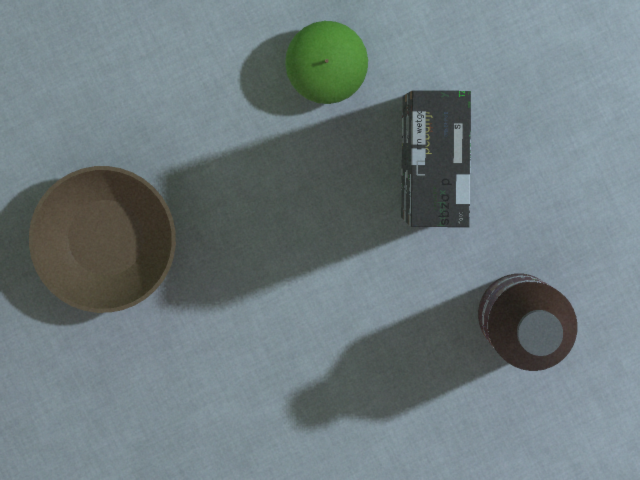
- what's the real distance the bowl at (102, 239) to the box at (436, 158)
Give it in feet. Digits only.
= 1.0
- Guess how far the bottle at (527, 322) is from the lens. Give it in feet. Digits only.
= 5.3
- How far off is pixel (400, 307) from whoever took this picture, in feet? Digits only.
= 5.9
